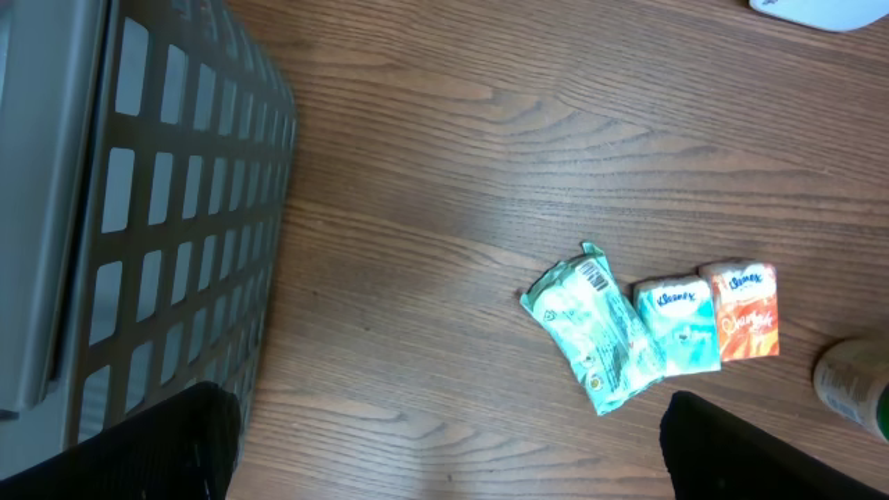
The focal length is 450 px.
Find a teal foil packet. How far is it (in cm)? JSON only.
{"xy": [575, 303], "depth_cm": 35.7}
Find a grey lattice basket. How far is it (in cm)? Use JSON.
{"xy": [196, 120], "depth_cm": 17.4}
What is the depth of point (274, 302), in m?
0.383
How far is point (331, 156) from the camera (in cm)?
36.6
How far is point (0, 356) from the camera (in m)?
0.097
